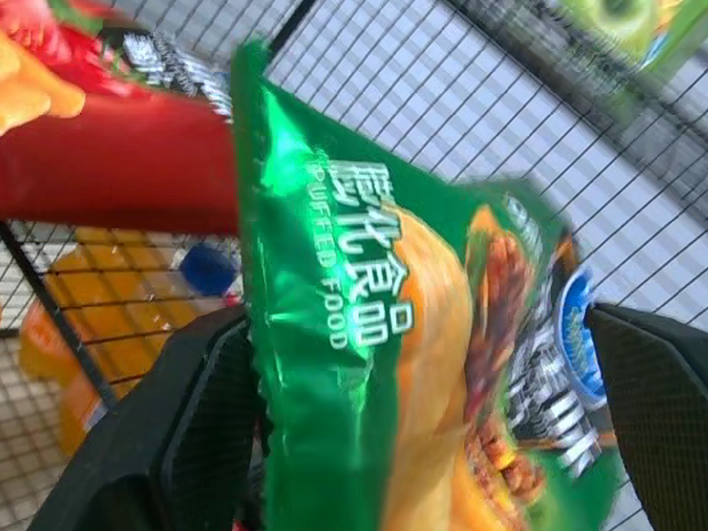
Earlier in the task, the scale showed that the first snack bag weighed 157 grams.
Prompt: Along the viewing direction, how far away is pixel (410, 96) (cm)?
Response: 68.3

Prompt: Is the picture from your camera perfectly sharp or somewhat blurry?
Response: Somewhat blurry.

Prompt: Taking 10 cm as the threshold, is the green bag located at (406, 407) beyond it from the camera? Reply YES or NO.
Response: NO

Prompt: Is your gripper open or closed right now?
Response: My gripper is open, with its two dark fingers spread apart on either side of the green bag.

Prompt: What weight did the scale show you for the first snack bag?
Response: The scale showed 157 grams for the first snack bag.

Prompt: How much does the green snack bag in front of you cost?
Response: I can't tell its price from this photo.

